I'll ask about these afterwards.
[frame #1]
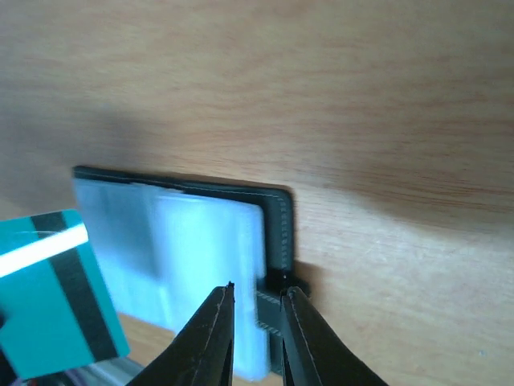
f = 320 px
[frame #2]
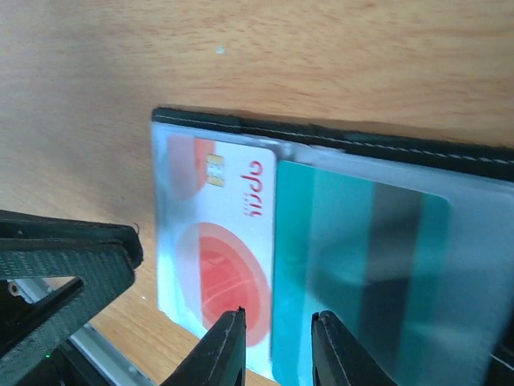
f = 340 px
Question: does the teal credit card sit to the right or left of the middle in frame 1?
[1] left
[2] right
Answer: [1]

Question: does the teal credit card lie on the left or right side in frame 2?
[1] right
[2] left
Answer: [1]

